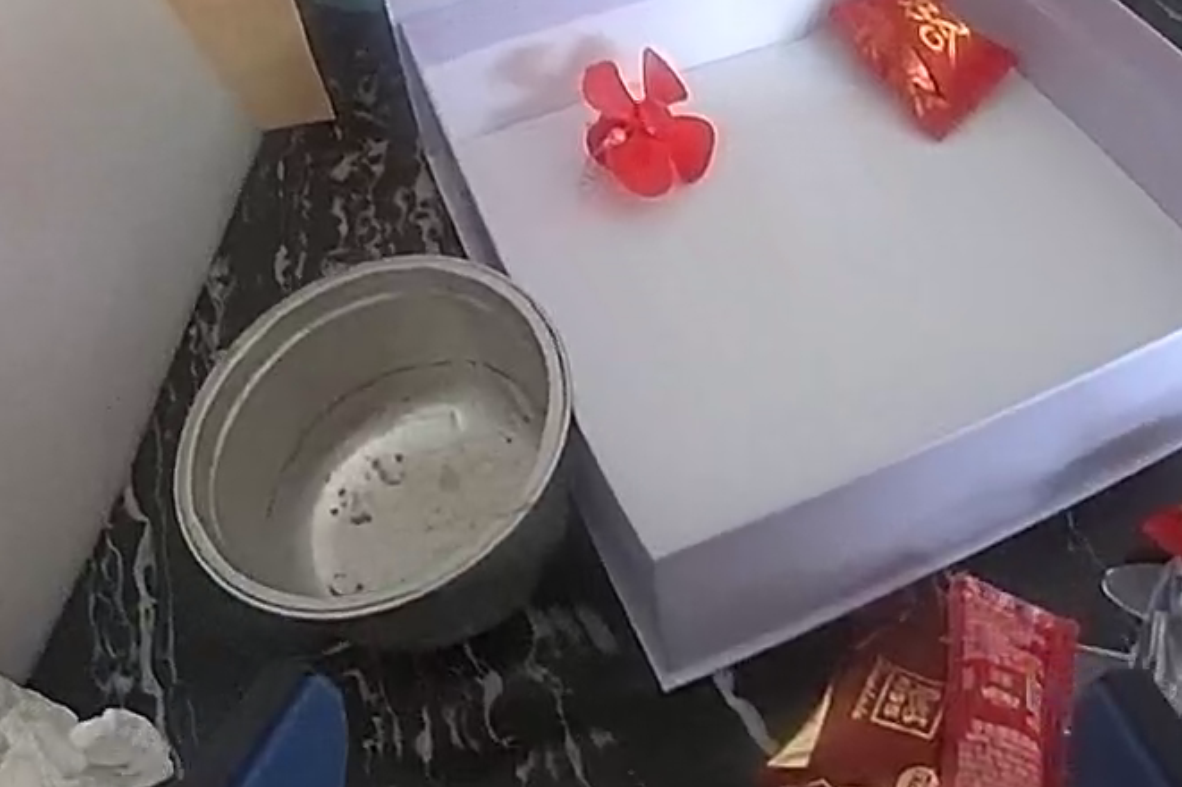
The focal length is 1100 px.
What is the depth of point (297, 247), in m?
0.359
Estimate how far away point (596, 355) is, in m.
0.320
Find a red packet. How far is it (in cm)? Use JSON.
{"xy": [921, 45], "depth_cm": 37.1}
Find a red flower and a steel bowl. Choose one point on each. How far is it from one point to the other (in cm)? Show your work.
Red flower: pixel (648, 126), depth ≈ 34.8 cm
Steel bowl: pixel (376, 453), depth ≈ 29.7 cm
Gap in the image plane ≈ 12.5 cm
Depth gap = 34.8 - 29.7 = 5.1 cm
Straight-line distance = √(gap in the image plane² + depth gap²) = √(12.5² + 5.1²) = 13.5 cm
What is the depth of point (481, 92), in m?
0.373
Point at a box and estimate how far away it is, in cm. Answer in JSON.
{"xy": [894, 292], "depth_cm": 33.2}
